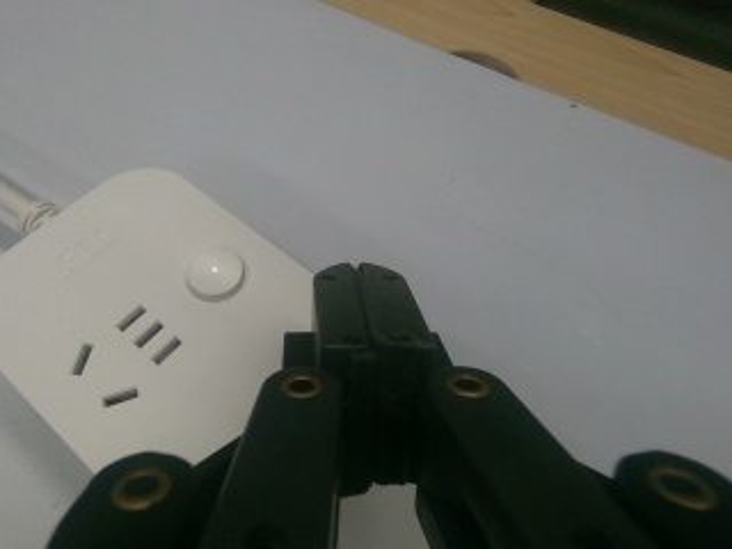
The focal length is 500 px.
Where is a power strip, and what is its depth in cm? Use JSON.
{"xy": [136, 309], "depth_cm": 12.2}
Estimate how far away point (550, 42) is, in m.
0.270
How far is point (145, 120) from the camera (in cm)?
20.0
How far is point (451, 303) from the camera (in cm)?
16.4
